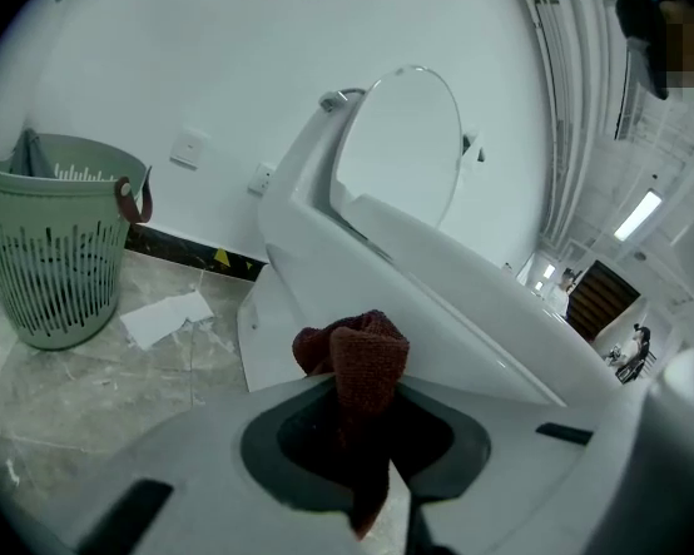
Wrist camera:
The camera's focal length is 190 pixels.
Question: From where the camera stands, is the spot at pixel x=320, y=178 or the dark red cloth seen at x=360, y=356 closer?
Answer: the dark red cloth seen at x=360, y=356

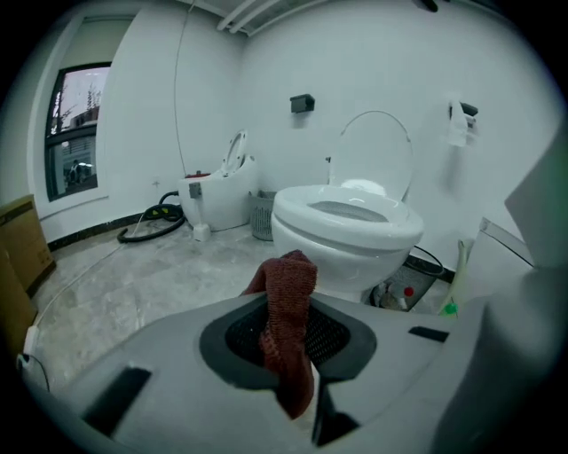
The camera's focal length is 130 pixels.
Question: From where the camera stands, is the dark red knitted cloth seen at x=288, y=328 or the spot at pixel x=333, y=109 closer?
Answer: the dark red knitted cloth seen at x=288, y=328

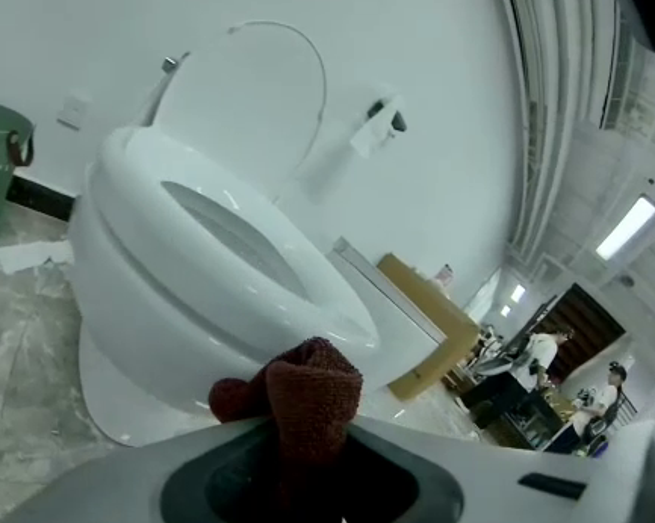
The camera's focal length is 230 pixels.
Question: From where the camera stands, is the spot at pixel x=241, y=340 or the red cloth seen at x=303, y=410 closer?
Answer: the red cloth seen at x=303, y=410

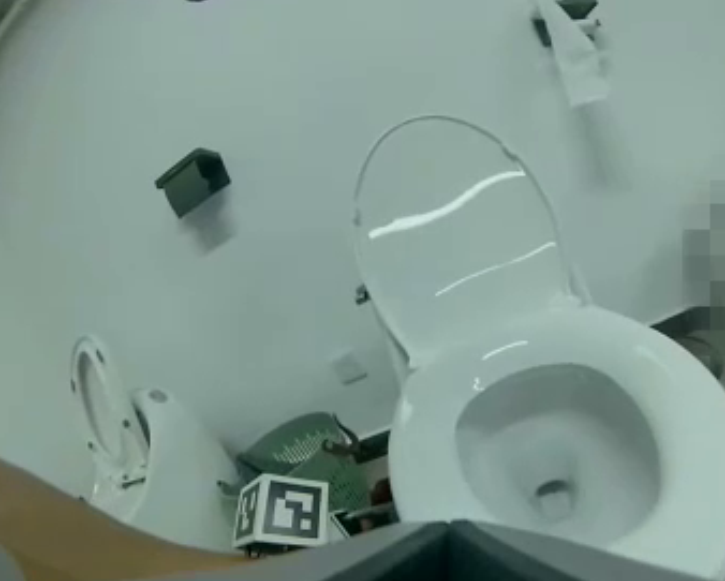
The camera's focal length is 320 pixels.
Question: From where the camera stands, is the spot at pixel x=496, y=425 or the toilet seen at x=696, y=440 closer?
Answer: the toilet seen at x=696, y=440

